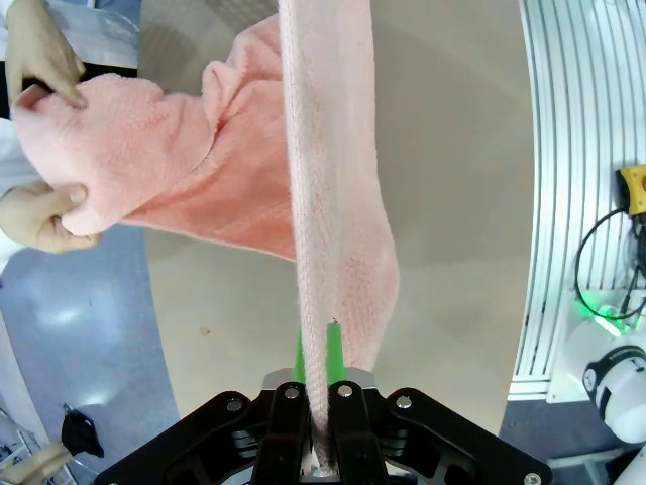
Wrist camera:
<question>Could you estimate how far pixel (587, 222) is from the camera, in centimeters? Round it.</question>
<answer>52cm</answer>
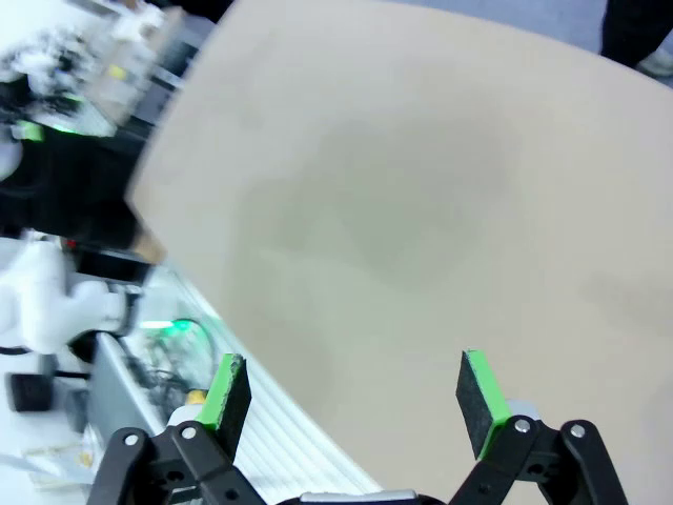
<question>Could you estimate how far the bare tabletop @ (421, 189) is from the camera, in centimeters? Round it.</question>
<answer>44cm</answer>
